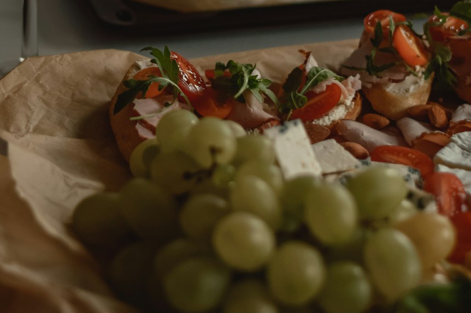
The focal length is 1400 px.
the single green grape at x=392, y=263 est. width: 2.0 cm
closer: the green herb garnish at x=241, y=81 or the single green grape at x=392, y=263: The single green grape
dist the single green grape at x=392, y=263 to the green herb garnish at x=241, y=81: 15.1 cm
